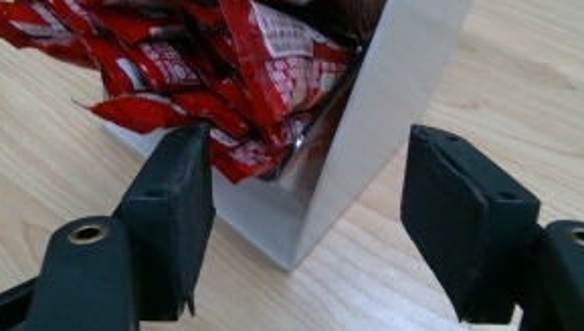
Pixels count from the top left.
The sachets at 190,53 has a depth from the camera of one hundred forty-two millimetres.
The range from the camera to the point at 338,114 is one hundred fifty-four millimetres.
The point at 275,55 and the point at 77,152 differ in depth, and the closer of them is the point at 275,55.
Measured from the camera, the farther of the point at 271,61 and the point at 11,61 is the point at 11,61.
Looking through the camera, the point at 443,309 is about one hundred ninety-four millimetres away.
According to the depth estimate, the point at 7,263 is one hundred ninety millimetres from the camera.
